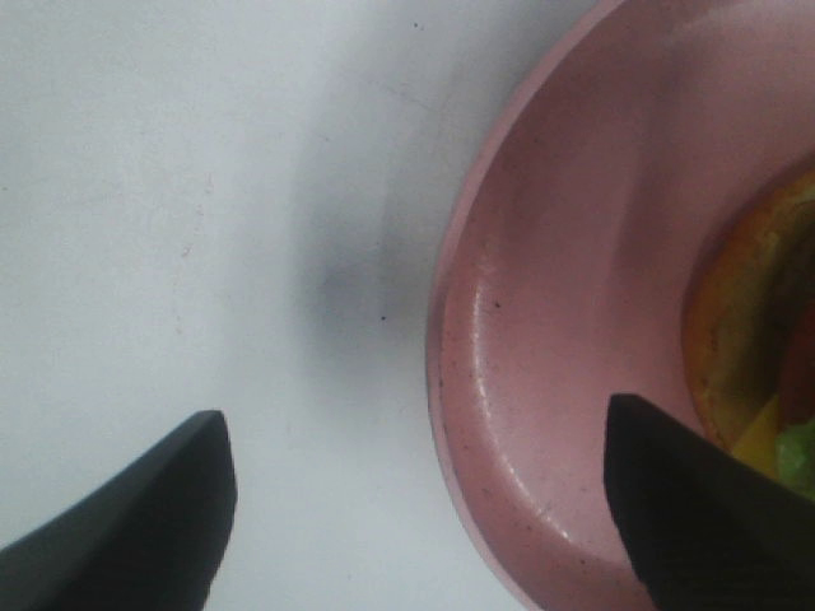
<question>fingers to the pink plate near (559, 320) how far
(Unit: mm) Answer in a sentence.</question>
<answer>The pink plate near (559, 320) is 64 millimeters away.</answer>
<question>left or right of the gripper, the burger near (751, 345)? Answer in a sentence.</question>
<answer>Pretty sure it's right.</answer>
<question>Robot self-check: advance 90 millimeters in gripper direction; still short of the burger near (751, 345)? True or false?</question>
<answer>False</answer>
